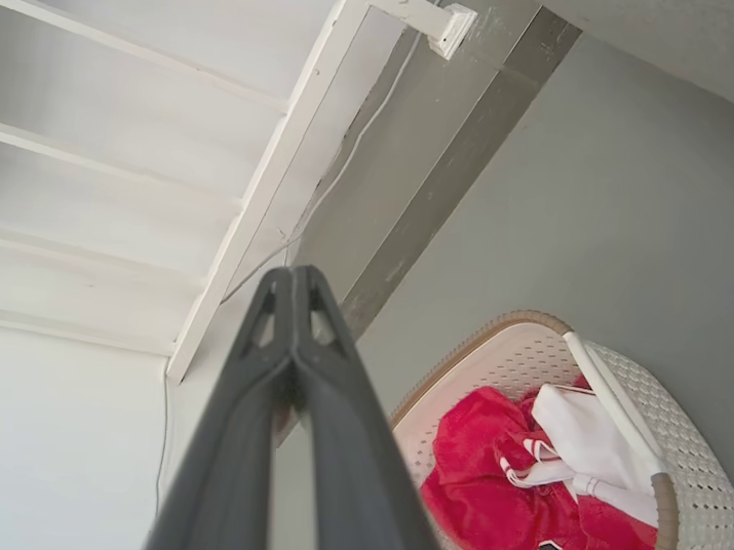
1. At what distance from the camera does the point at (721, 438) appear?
About 0.432 metres
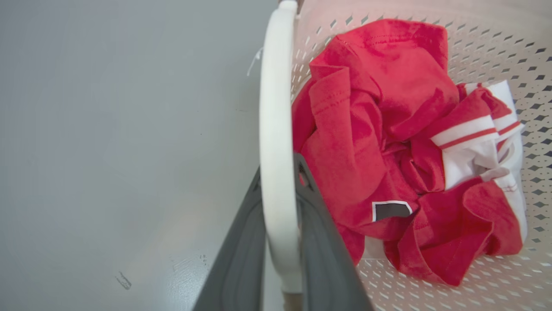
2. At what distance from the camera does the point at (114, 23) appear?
About 0.276 metres
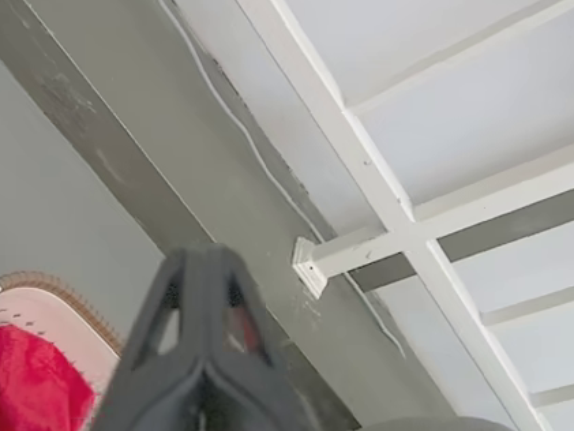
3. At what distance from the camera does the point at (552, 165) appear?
About 0.869 metres
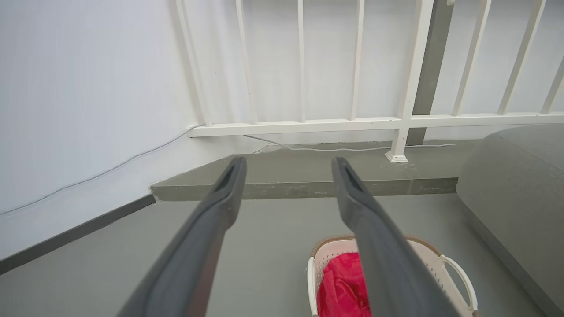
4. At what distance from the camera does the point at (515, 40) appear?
About 0.743 metres
